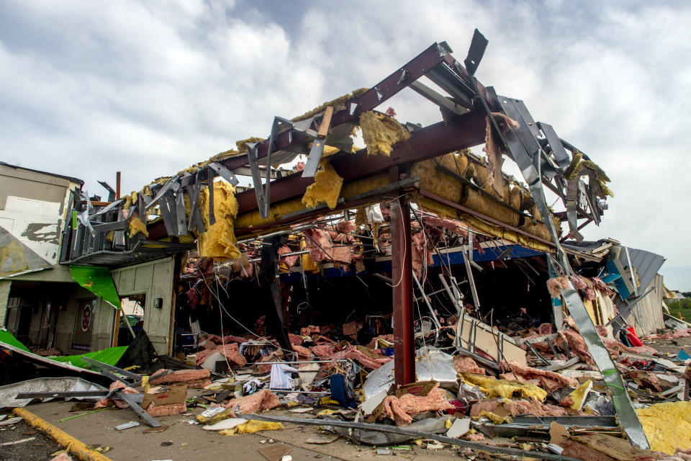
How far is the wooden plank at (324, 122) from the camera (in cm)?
430.5
